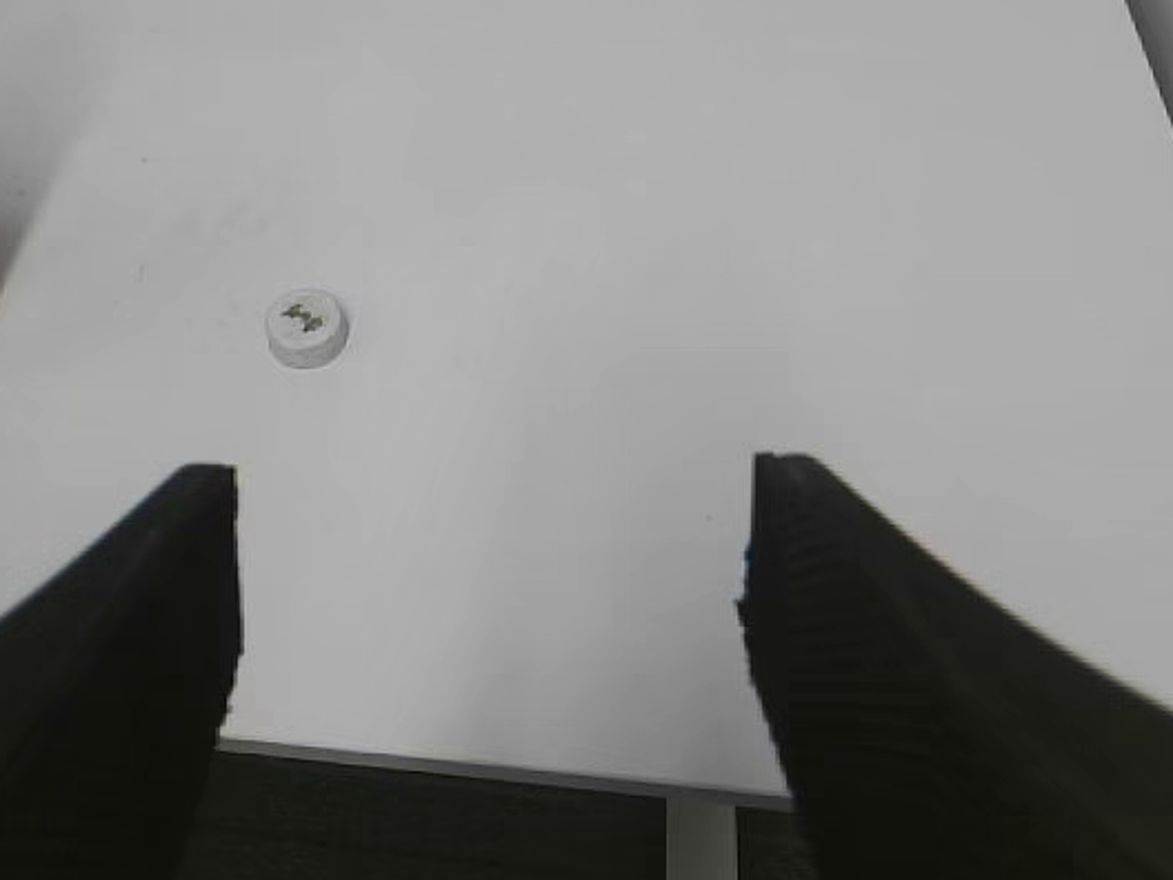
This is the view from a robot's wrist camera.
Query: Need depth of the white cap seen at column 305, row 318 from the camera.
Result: 16.3 in from the camera.
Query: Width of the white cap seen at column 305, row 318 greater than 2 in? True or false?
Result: False.
